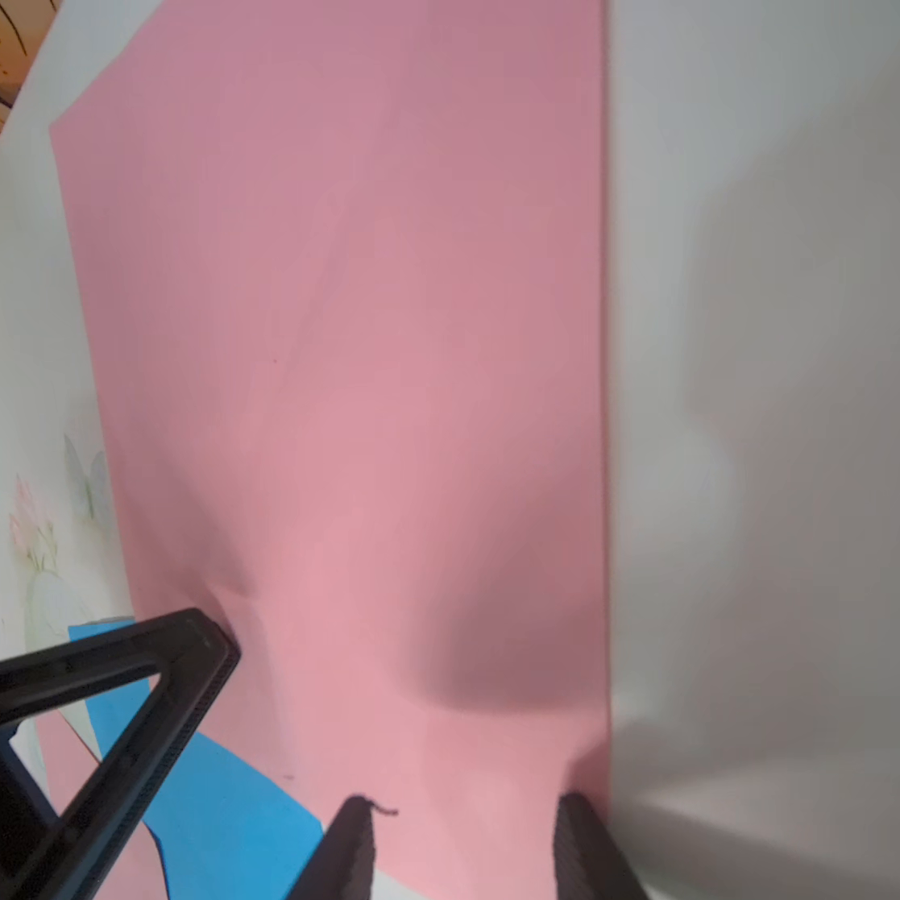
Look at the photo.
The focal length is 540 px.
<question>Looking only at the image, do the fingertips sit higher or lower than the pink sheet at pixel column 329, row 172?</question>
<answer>Lower.</answer>
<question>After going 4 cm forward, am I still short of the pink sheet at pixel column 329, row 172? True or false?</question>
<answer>True.</answer>
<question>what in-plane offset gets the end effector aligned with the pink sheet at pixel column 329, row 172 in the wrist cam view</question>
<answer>Left by 2.7 cm, up by 9.4 cm.</answer>
